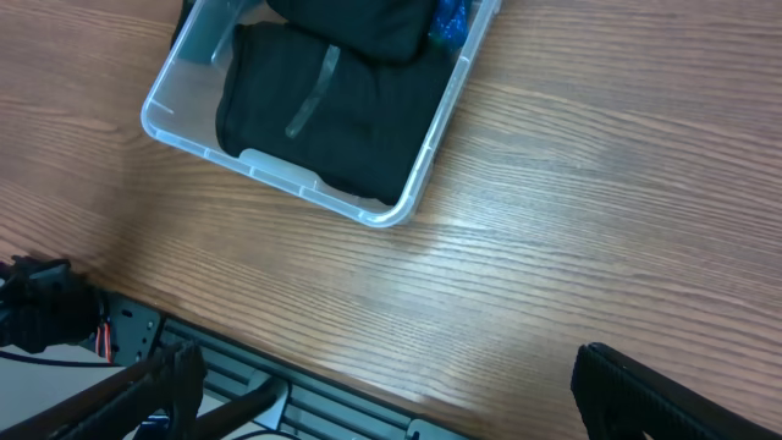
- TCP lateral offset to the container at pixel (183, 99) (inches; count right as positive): -8
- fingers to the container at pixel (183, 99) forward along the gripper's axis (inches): 13
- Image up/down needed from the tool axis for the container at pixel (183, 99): up
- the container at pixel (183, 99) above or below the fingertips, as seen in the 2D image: above
